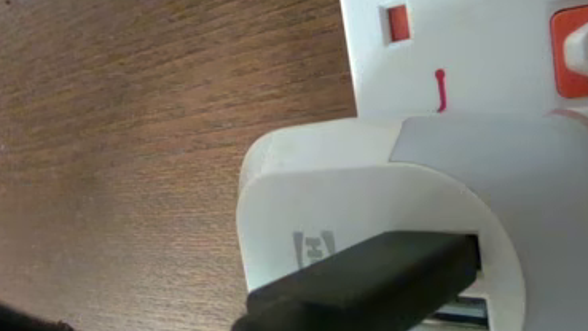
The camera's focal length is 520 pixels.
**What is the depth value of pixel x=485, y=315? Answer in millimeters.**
70

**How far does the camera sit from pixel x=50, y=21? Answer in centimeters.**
22.5

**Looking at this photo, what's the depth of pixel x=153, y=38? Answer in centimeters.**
19.0

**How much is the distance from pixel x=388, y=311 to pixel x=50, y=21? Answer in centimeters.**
21.9

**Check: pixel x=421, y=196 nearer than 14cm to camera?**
Yes

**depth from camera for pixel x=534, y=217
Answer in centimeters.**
6.6

